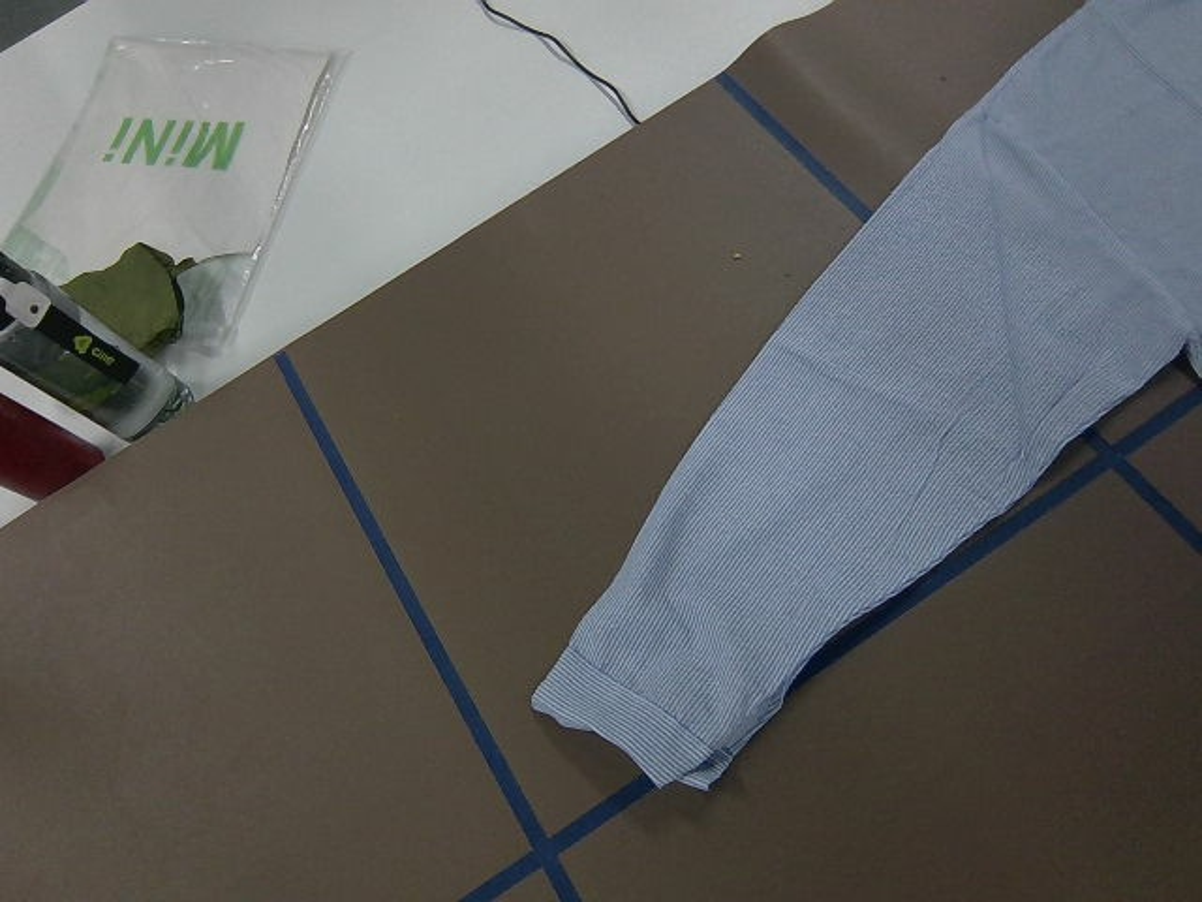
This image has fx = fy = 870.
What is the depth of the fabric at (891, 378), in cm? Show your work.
Real span ≈ 18.6 cm
Opposite edges: (808, 293), (1011, 502)
Span in pixels = √((1011 - 808)² + (502 - 293)²) = 291 px
Depth = focal length × real span / span in pixels = 870 × 18.6 / 291 = 55.6 cm
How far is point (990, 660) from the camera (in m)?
0.486
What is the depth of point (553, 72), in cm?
85.4
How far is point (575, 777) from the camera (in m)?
0.501
